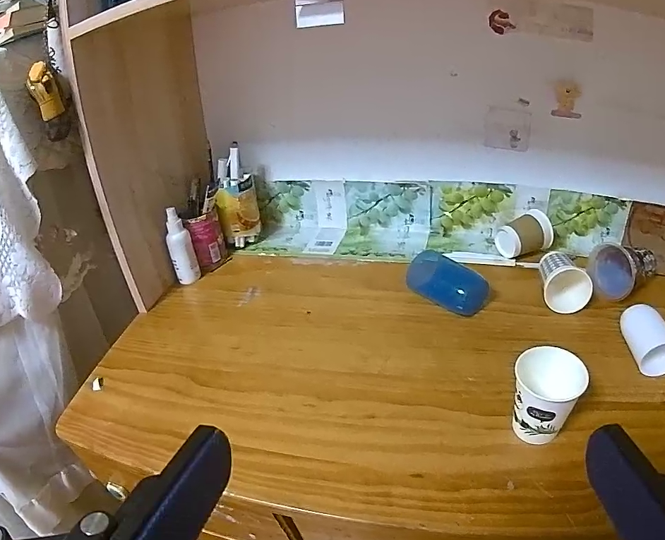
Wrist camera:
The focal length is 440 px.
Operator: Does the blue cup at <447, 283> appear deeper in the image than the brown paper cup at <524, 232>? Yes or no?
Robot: No
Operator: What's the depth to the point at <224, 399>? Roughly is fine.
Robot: It's about 49 cm away.
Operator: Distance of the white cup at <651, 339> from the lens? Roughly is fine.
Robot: Somewhere near 41 cm.
